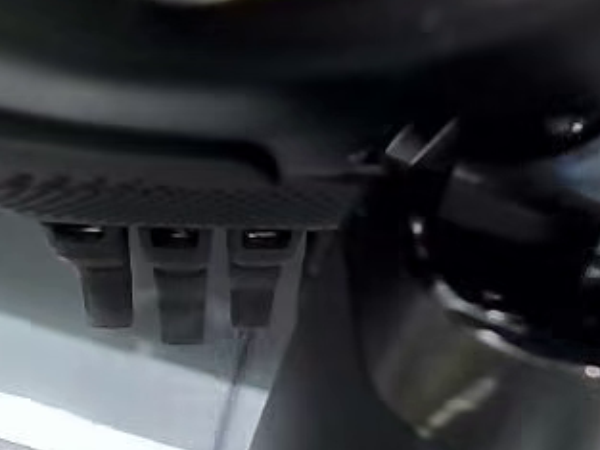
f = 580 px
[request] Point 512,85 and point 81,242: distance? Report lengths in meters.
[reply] 0.092
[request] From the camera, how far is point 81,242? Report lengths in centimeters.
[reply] 12.1
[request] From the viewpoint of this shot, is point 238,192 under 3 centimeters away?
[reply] No
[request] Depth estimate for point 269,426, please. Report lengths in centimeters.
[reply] 7.1
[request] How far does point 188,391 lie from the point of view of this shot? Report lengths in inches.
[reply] 17.4
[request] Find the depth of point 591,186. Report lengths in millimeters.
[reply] 59
